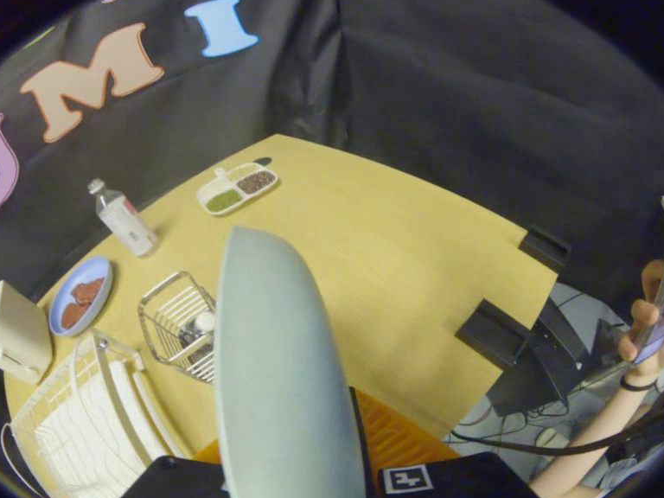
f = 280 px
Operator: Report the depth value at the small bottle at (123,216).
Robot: 0.42 m
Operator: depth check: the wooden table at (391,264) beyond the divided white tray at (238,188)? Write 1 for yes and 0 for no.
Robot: 0
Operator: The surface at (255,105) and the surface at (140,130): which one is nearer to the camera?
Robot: the surface at (140,130)
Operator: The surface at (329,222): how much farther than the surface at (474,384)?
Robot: 0.23 m
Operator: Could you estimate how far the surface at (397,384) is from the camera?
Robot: 0.26 m
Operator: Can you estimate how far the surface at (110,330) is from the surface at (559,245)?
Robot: 0.76 m
